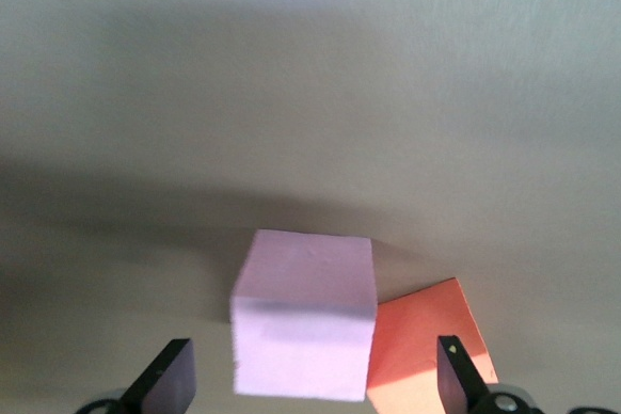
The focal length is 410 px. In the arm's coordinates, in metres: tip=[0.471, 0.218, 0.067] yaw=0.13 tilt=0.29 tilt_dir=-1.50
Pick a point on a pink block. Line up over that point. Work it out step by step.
Pink block: pixel (304, 293)
Where the gripper would land: (319, 316)
Gap right in the picture ≈ -0.007 m
Gap up in the picture ≈ 0.007 m
Picture right, in the arm's axes = (cos(yaw), sin(yaw)) = (cos(0.13), sin(0.13)) = (0.992, 0.130)
Picture up, in the arm's axes = (-sin(yaw), cos(yaw)) = (-0.130, 0.992)
Move = gap right × picture right + gap up × picture up = -0.007 × (0.992, 0.130) + 0.007 × (-0.130, 0.992) = (-0.008, 0.006) m
Goal = tip + move = (0.471, 0.218) + (-0.008, 0.006) = (0.463, 0.224) m
Distance to move = √((-0.008)² + 0.006²) = 0.010 m
Lined up already (within 0.02 m)? 0.010 < 0.02, so yes
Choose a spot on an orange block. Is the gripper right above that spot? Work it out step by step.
Orange block: pixel (411, 320)
Where the gripper would land: (319, 316)
Gap right in the picture ≈ 0.046 m
Gap up in the picture ≈ -0.033 m
Picture right, in the arm's axes = (cos(yaw), sin(yaw)) = (cos(0.13), sin(0.13)) = (0.992, 0.130)
Picture up, in the arm's axes = (-sin(yaw), cos(yaw)) = (-0.130, 0.992)
Move = gap right × picture right + gap up × picture up = 0.046 × (0.992, 0.130) + (-0.033) × (-0.130, 0.992) = (0.050, -0.027) m
Goal = tip + move = (0.471, 0.218) + (0.050, -0.027) = (0.521, 0.191) m
Distance to move = √(0.050² + (-0.027)²) = 0.057 m
Lined up (within 0.02 m)? 0.057 ≥ 0.02, so no
